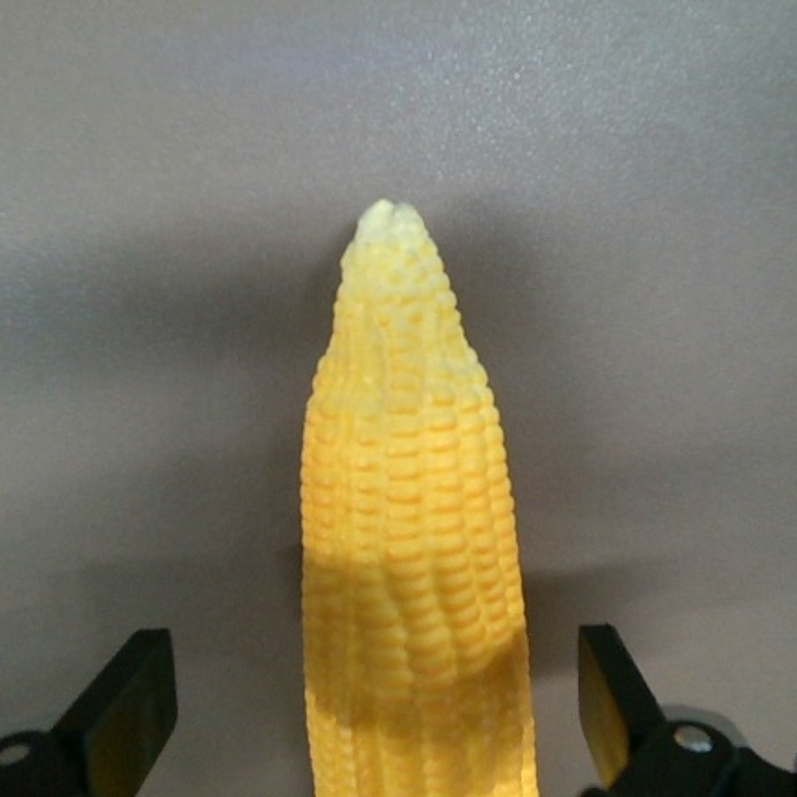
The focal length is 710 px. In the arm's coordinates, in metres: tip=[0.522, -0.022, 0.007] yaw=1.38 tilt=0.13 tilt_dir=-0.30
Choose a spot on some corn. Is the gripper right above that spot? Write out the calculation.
Corn: pixel (414, 617)
Going straight down, the gripper lands at: (378, 639)
Offset right in the picture ≈ 0.010 m
Offset up in the picture ≈ 0.023 m
Picture right, in the arm's axes = (cos(yaw), sin(yaw)) = (cos(1.38), sin(1.38)) = (0.190, 0.982)
Picture up, in the arm's axes = (-sin(yaw), cos(yaw)) = (-0.982, 0.190)
Move = offset right * picture right + offset up * picture up = 0.010 * (0.190, 0.982) + 0.023 * (-0.982, 0.190) = (-0.021, 0.014) m
New position = tip + move = (0.522, -0.022) + (-0.021, 0.014) = (0.501, -0.008) m
Distance to move = sqrt((-0.021)^2 + 0.014^2) = 0.025 m
Lined up (within 0.02 m)? 0.025 >= 0.02, so no
